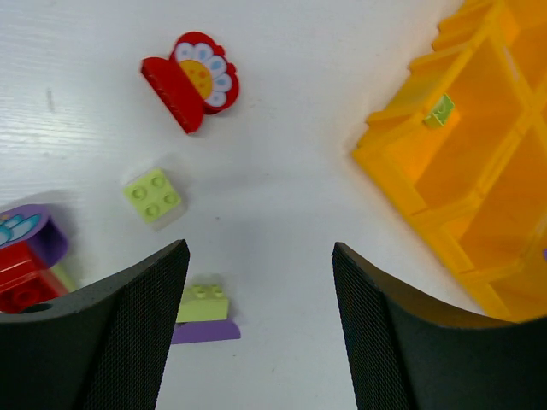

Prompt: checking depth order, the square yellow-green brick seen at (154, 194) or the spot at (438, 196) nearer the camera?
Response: the square yellow-green brick seen at (154, 194)

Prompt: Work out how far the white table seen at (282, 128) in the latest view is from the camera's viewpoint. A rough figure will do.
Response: approximately 33 cm

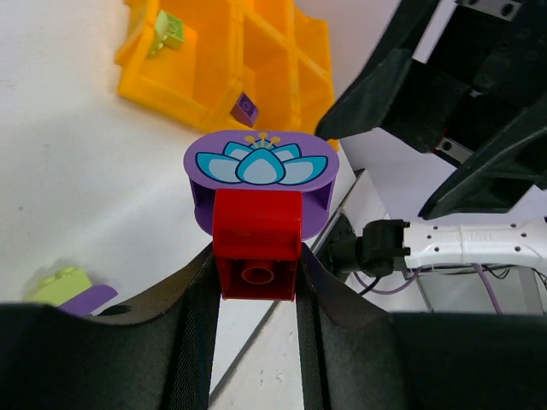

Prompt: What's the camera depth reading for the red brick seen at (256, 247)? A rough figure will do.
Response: approximately 12 cm

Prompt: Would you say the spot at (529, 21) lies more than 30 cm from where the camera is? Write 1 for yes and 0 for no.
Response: 0

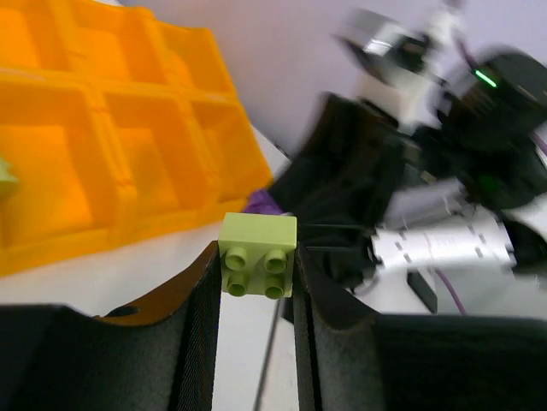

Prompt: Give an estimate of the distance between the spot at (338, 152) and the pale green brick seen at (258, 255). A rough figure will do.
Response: approximately 15 cm

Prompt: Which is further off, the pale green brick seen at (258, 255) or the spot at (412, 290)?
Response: the spot at (412, 290)

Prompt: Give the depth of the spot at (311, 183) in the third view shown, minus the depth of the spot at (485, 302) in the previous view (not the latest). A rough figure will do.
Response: -70 cm

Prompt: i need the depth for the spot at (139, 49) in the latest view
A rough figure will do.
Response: approximately 48 cm

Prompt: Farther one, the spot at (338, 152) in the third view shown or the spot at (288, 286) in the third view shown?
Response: the spot at (338, 152) in the third view shown

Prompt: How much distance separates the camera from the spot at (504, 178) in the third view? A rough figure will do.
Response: approximately 28 cm

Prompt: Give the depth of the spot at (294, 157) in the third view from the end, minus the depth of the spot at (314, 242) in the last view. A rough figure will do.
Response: 8 cm

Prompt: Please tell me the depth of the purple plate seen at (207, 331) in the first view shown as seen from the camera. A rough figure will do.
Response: approximately 29 cm

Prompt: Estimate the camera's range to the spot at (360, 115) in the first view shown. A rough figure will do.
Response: approximately 37 cm

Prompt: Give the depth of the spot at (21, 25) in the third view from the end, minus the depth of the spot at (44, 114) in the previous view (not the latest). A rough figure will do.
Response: -8 cm

